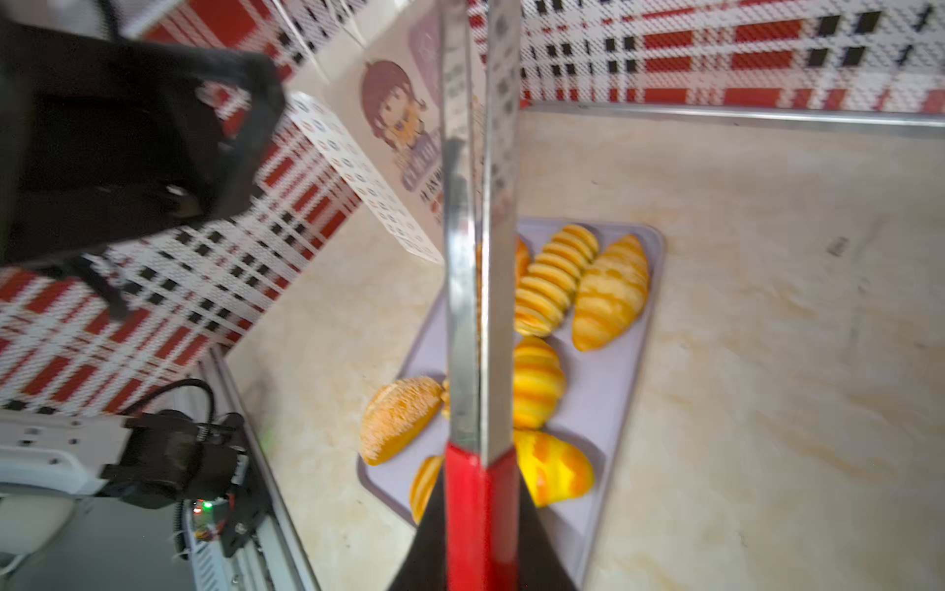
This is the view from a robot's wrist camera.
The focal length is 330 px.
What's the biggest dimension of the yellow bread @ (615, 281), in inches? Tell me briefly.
Estimated 4.6 inches.
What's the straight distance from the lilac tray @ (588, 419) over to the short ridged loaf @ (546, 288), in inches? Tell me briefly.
Around 5.3 inches.
